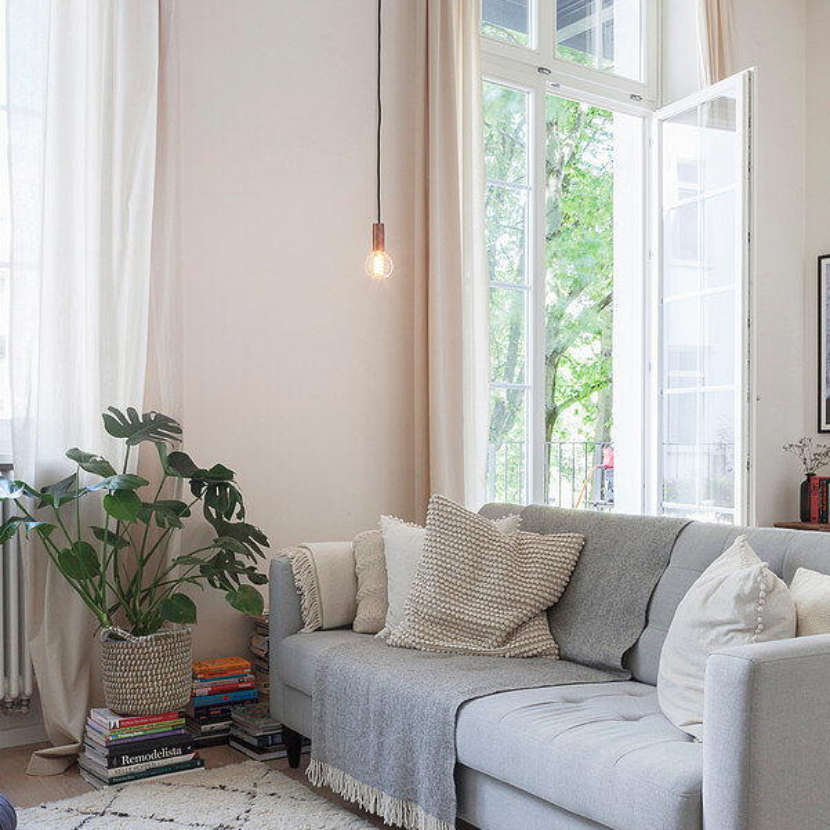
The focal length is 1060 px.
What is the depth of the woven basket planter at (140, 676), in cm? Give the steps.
Opposite edges: (101, 669), (192, 669)
Actual span ≈ 27.3 cm
Span in the image = 192 - 101 = 91 px
Distance = focal length * actual span / span in the image = 1060 * 27.3 / 91 = 318.0 cm
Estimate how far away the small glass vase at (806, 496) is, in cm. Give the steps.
Opposite edges: (805, 476), (805, 522)
Actual span ≈ 23.7 cm
Span in the image = 522 - 476 = 46 px
Distance = focal length * actual span / span in the image = 1060 * 23.7 / 46 = 546.1 cm
